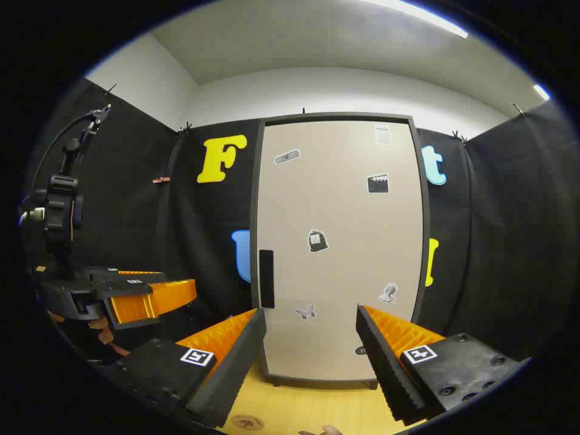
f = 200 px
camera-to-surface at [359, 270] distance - 34.8 centimetres.
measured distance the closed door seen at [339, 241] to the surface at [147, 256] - 104.2 centimetres.
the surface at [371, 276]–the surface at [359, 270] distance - 2.9 centimetres.
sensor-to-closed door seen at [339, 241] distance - 36.3 centimetres.
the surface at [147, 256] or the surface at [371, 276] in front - The surface at [371, 276].
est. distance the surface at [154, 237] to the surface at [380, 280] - 112.0 centimetres.
